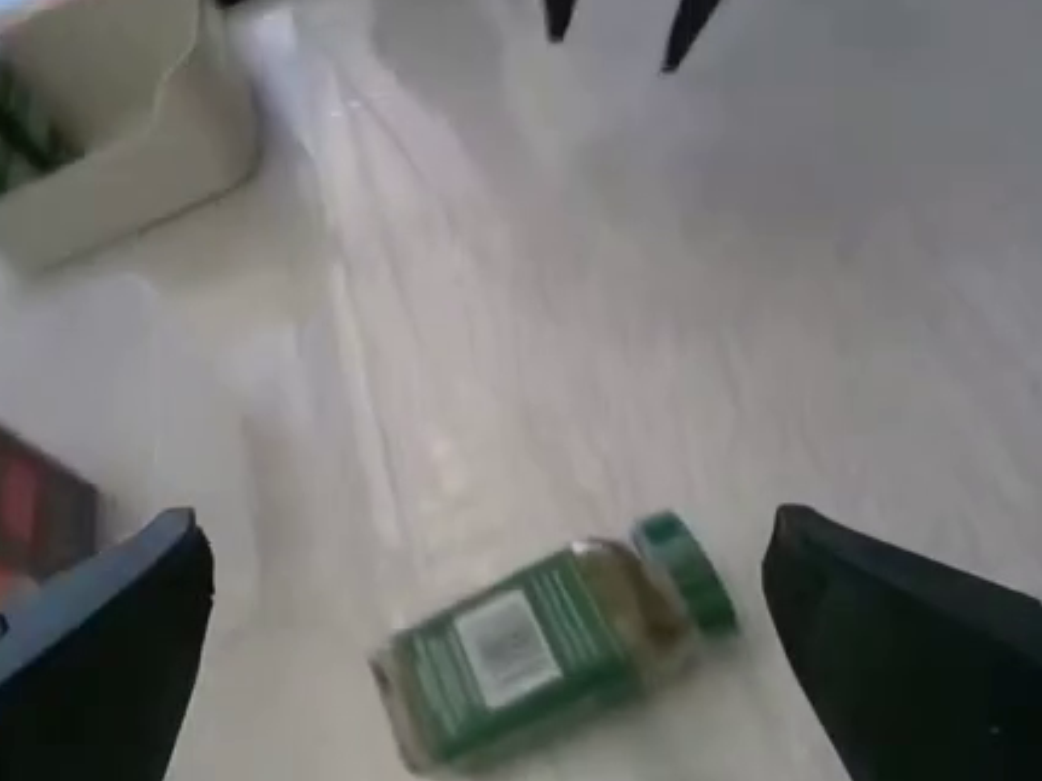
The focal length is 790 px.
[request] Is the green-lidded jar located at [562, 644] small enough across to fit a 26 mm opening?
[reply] no
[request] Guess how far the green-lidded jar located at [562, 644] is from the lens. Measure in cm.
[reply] Close to 22.6 cm.
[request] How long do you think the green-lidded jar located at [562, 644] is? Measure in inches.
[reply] Around 4.1 in long.
